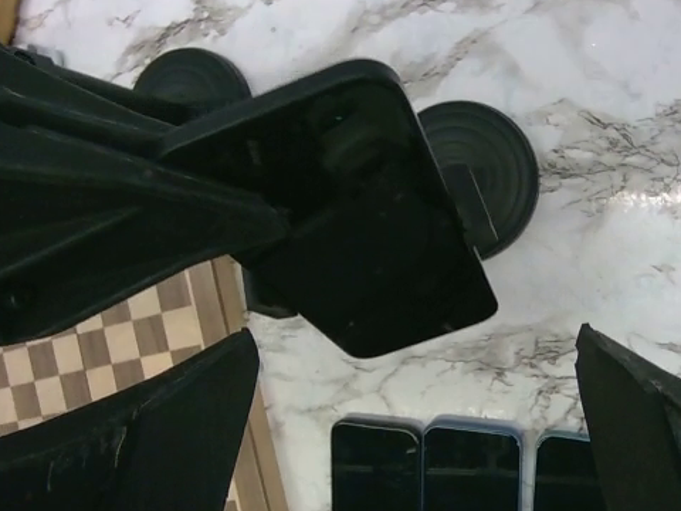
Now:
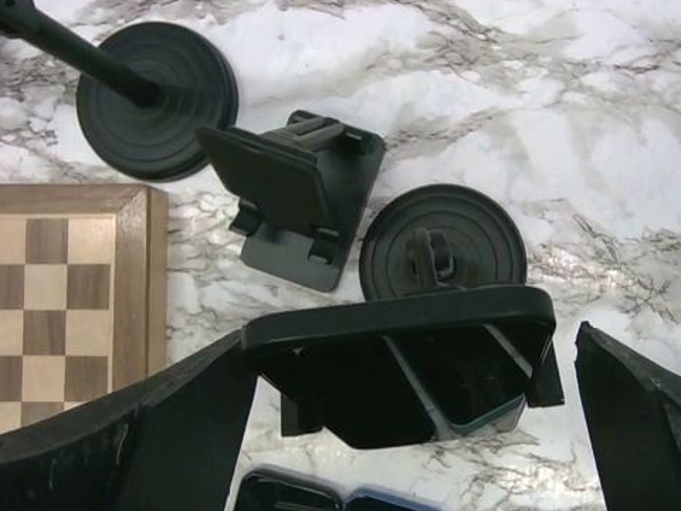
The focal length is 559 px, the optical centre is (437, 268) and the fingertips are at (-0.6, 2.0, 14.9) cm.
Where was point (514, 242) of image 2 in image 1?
[523, 155]
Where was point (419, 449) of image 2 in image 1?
[480, 374]
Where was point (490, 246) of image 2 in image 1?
[503, 165]
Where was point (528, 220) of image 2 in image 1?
[534, 130]
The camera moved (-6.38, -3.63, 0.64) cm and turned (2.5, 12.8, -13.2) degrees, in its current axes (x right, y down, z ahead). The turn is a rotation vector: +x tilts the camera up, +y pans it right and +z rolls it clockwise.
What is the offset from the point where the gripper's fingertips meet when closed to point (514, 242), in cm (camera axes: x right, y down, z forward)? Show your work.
In image 1: (523, 155)
Lens distortion: small
Without the rotation = (523, 155) rotated by (-2.5, -12.8, 13.2) degrees = (419, 189)
Disparity in x = 419 - 514 = -95 px
Pixels from centre = 419 - 437 = -18 px
Depth = (focal length * move right - pixels from centre * move ahead) / disparity = (559 * (-6.38) - (-18) * 0.64) / (-95) = (-3566.42 - (-11.52)) / (-95) = -3554.9 / (-95) = 37.4 cm
Right of the camera = (x - centre x) * depth / focal length = (514 - 437) * 37.4 / 559 = 5.2 cm
Down from the camera = (y - centre y) * depth / focal length = (242 - 268) * 37.4 / 559 = -1.7 cm
Offset = (right, down, depth) - fingertips = (5.2, -1.7, 37.4) - (-0.6, 2.0, 14.9) = (5.8, -3.7, 22.5) cm
Is that point where the fingertips would close? no
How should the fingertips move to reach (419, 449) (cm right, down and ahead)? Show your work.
In image 1: (480, 374)
Lens distortion: small
Without the rotation = (480, 374) rotated by (-2.5, -12.8, 13.2) degrees = (326, 394)
Disparity in x = 326 - 419 = -93 px
Pixels from centre = 326 - 437 = -111 px
Depth = (focal length * move right - pixels from centre * move ahead) / disparity = (559 * (-6.38) - (-111) * 0.64) / (-93) = (-3566.42 - (-71.04)) / (-93) = -3495.38 / (-93) = 37.6 cm
Right of the camera = (x - centre x) * depth / focal length = (419 - 437) * 37.6 / 559 = -1.2 cm
Down from the camera = (y - centre y) * depth / focal length = (449 - 268) * 37.6 / 559 = 12.2 cm
Offset = (right, down, depth) - fingertips = (-1.2, 12.2, 37.6) - (-0.6, 2.0, 14.9) = (-0.6, 10.2, 22.7) cm
Is that point where the fingertips would close? no
